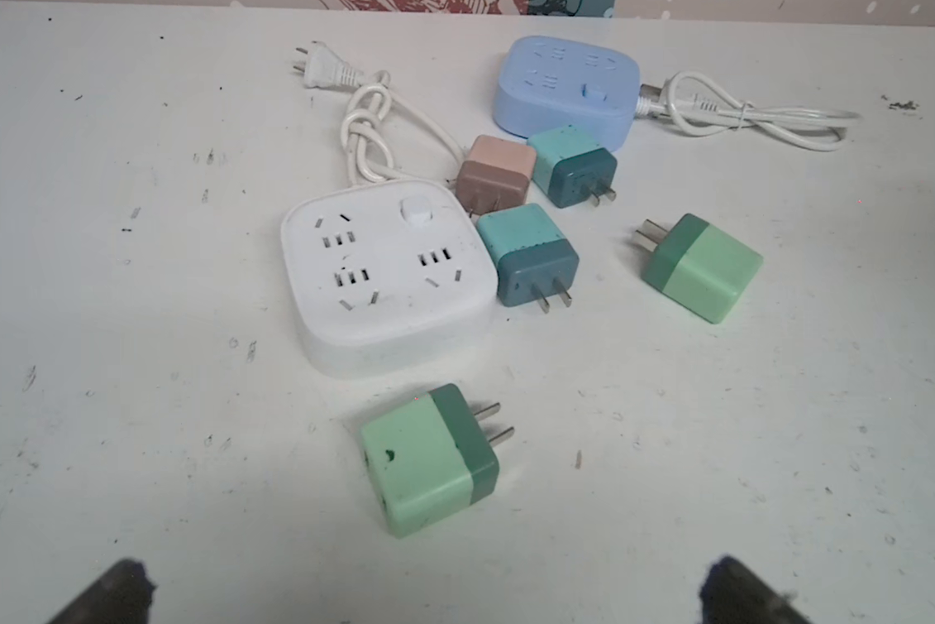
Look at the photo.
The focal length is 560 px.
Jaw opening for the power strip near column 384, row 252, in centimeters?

Just about 9.5cm.

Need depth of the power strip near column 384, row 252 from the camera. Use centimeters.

I'd say 27.5cm.

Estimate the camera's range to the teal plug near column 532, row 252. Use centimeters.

Roughly 28.6cm.

